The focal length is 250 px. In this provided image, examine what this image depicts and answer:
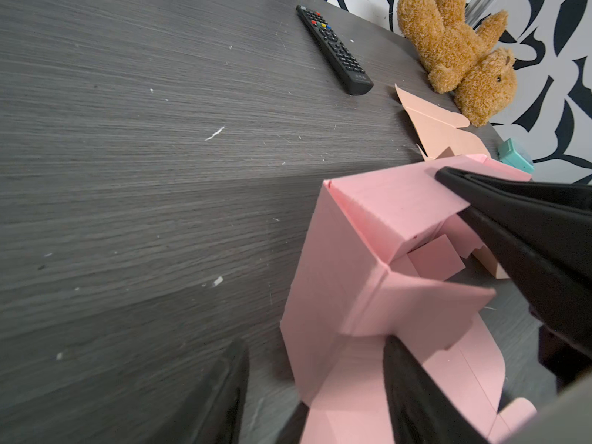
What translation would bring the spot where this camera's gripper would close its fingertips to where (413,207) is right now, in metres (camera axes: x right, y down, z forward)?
(0.041, -0.053, 0.001)

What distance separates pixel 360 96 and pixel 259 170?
222mm

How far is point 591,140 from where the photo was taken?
18.64 inches

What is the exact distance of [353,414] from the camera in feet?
0.50

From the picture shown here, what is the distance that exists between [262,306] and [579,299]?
150mm

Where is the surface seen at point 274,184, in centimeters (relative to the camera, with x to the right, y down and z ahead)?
(-1.7, -3.1, 21.4)

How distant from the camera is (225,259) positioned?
0.17 meters

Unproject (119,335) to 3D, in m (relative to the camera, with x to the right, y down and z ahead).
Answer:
(-0.087, 0.052, 0.133)

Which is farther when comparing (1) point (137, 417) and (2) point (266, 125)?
(2) point (266, 125)

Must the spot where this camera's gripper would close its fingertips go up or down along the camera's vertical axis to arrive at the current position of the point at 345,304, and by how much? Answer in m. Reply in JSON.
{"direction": "up", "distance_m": 0.020}

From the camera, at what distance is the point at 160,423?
124 mm

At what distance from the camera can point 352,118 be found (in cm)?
31.2

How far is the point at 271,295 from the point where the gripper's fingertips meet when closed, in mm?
78

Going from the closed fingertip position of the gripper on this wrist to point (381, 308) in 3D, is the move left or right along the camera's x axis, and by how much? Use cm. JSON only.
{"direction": "right", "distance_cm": 2.3}

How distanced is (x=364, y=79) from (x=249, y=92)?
166 mm

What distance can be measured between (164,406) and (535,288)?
172 mm

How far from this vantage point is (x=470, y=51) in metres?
0.47

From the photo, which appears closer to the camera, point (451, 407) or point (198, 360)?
point (451, 407)

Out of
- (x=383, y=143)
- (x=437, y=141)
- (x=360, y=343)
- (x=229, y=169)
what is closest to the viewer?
(x=360, y=343)

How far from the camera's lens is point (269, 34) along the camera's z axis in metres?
0.32

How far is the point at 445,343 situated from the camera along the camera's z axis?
0.12 meters

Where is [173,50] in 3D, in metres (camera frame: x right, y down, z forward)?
(-0.113, -0.149, 0.233)

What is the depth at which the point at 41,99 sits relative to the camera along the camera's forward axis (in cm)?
16.7

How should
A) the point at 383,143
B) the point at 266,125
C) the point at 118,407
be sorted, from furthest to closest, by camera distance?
the point at 383,143 → the point at 266,125 → the point at 118,407

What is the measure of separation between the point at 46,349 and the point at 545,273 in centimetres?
21.2

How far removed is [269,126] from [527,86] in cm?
70.0
